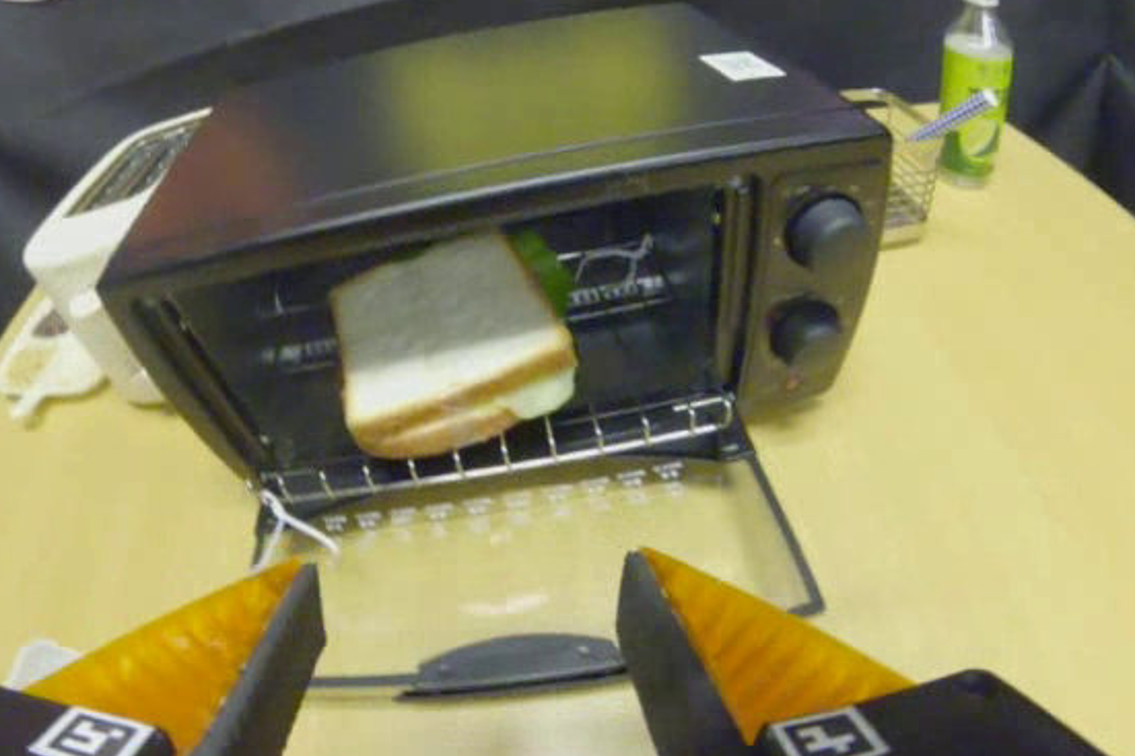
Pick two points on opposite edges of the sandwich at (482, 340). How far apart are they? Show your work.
Real size ≈ 10.4 cm
Edges: (340, 359), (569, 330)
Apparent size = √((569 − 340)² + (359 − 330)²) = 231 px
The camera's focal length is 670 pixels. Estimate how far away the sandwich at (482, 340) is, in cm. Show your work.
Distance from the camera = focal length × real size / apparent size = 670 × 10.4 / 231 = 30.2 cm
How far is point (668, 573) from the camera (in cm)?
12.7
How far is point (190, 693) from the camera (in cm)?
8.3
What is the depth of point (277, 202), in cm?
24.8
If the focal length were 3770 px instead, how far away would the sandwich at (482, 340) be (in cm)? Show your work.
Distance from the camera = focal length × real size / apparent size = 3770 × 10.4 / 231 = 169.7 cm
